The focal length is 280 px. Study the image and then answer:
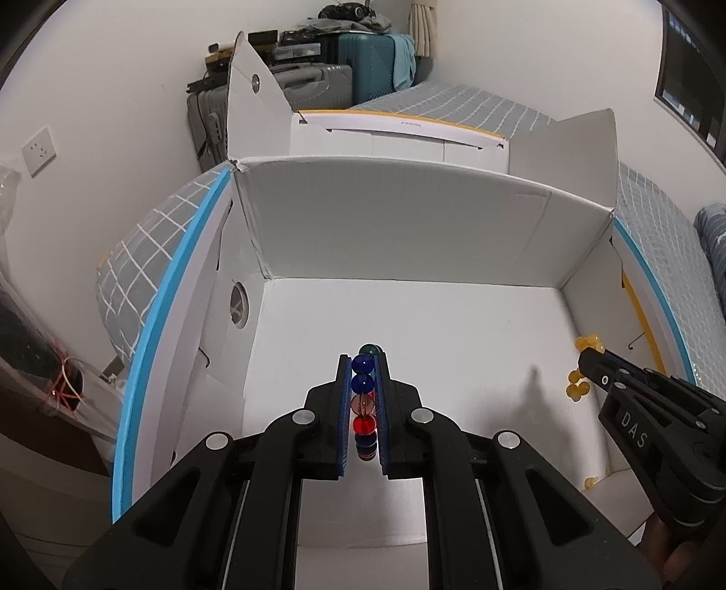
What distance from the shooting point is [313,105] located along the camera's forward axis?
24.24 inches

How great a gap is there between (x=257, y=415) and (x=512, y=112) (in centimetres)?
114.2

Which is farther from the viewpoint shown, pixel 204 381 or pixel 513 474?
pixel 204 381

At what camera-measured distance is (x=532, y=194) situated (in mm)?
176

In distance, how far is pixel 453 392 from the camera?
0.653 ft

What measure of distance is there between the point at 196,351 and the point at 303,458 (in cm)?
8.8

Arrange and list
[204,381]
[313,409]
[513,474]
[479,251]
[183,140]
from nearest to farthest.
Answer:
[513,474] < [313,409] < [204,381] < [479,251] < [183,140]

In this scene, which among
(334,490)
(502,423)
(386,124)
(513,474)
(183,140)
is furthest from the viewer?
(183,140)

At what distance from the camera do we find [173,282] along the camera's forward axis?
0.104 m

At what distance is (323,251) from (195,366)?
13.8cm

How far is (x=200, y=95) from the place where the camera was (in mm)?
460

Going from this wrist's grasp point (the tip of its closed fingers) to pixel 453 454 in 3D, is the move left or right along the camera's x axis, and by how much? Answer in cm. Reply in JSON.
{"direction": "right", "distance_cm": 2.4}

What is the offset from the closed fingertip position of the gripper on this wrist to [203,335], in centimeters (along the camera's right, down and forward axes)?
(-8.5, -1.5, 0.2)

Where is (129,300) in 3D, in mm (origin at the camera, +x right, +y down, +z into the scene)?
(-261, 2, 235)

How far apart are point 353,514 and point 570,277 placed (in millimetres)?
313

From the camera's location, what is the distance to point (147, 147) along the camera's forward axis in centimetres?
50.5

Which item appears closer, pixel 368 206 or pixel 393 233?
pixel 368 206

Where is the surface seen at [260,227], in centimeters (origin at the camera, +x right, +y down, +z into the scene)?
(-7.8, -5.5, 20.2)

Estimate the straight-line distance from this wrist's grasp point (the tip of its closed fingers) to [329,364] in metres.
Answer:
0.083

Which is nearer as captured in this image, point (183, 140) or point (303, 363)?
point (303, 363)

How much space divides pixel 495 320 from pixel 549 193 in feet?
0.412

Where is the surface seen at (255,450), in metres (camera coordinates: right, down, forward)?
(-0.031, 0.044, 0.068)

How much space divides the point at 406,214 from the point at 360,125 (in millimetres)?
244

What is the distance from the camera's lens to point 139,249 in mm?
269

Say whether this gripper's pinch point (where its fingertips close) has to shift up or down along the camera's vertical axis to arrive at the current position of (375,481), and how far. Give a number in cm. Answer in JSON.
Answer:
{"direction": "down", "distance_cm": 8.9}

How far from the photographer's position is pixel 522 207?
186 mm

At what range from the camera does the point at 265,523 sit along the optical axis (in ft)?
0.129
